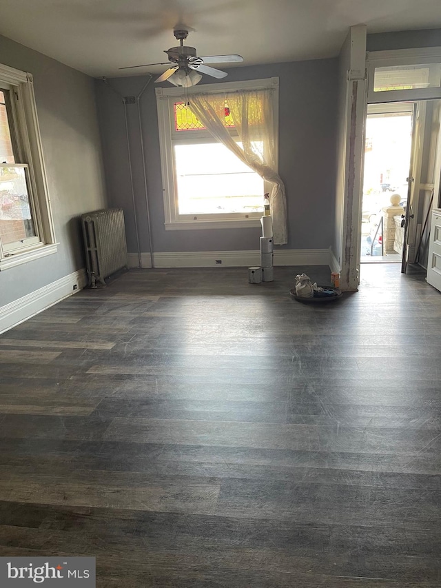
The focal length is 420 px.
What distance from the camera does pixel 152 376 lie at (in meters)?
3.06

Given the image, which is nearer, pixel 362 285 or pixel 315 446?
pixel 315 446

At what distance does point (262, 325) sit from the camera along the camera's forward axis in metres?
3.94

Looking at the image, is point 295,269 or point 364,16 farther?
point 295,269

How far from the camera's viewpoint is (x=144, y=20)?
3852mm

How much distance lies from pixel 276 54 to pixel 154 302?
11.2 ft

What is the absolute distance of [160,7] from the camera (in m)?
3.58

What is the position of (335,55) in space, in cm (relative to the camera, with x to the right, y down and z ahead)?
(147, -306, 538)

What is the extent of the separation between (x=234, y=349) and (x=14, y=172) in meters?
3.01

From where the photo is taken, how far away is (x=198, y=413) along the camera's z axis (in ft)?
8.34

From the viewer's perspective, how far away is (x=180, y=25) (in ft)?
13.1

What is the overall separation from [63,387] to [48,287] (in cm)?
220

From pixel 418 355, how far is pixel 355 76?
2992 millimetres

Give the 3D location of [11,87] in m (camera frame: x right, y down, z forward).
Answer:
(-2.16, -2.13, 4.32)

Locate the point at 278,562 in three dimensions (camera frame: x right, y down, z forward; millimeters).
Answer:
(213, 996, 1553)

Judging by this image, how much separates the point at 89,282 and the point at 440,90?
4.75m

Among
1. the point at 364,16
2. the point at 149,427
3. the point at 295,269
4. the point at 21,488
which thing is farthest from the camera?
the point at 295,269

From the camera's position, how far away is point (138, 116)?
6.05m

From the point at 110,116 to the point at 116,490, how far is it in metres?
5.55

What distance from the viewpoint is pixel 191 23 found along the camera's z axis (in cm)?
396

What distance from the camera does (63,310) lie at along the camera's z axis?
4.64 m

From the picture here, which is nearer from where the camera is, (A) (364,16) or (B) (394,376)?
(B) (394,376)

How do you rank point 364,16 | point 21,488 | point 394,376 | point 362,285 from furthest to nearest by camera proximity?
point 362,285 > point 364,16 > point 394,376 > point 21,488
